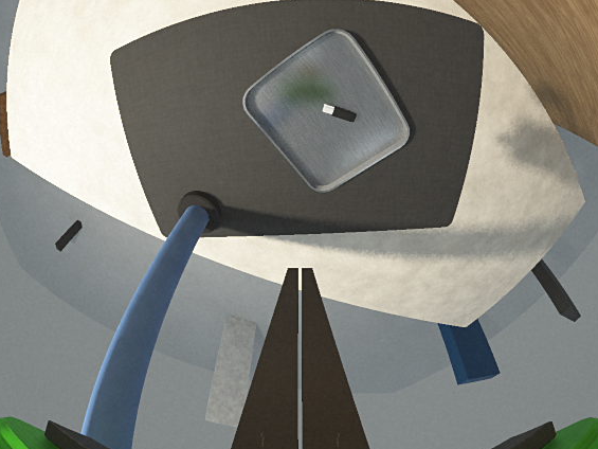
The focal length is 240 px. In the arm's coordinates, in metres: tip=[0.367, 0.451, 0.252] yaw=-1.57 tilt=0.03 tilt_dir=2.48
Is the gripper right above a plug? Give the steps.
Plug: at (340, 112)
Going straight down, the gripper lands at: (305, 115)
Offset right in the image ~ 0.050 m
Offset up in the image ~ 0.009 m
Image right, in the arm's axes = (cos(yaw), sin(yaw)) = (cos(-1.57), sin(-1.57)) = (0.001, -1.000)
Image up, in the arm's axes = (-sin(yaw), cos(yaw)) = (1.000, 0.001)
Move = offset right * image right + offset up * image up = 0.050 * (0.001, -1.000) + 0.009 * (1.000, 0.001) = (0.009, -0.050) m
Goal = tip + move = (0.367, 0.451) + (0.009, -0.050) = (0.376, 0.401) m
Distance to move = sqrt(0.009**2 + (-0.050)**2) = 0.051 m
Lined up (within 0.02 m)? 0.051 >= 0.02, so no
